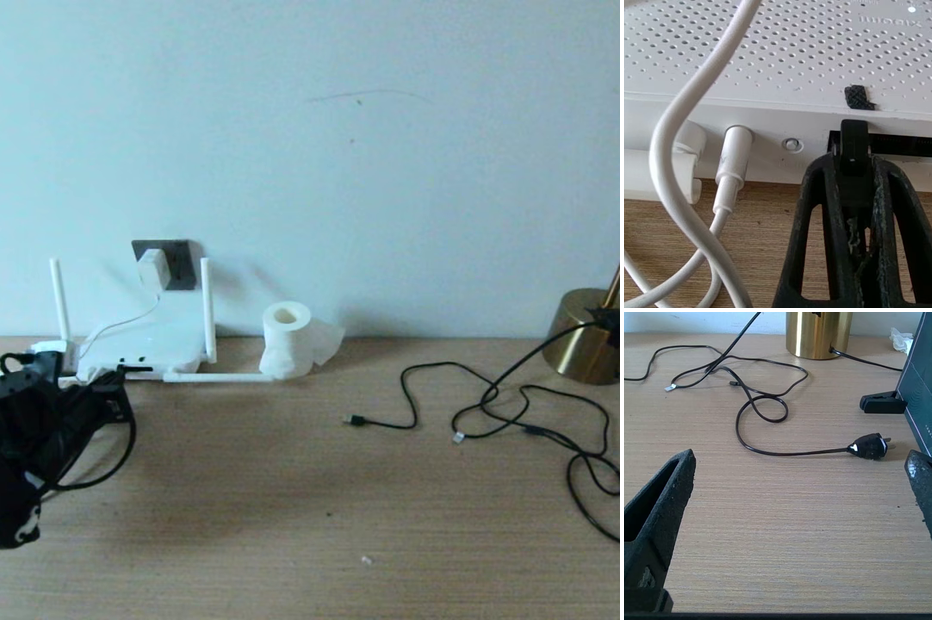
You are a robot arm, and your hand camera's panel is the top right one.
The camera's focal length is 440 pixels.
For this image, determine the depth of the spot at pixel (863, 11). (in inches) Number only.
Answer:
6
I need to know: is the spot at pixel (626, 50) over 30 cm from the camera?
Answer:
No.
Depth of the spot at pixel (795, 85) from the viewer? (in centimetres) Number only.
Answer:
14
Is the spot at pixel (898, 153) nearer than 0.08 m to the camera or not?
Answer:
No.
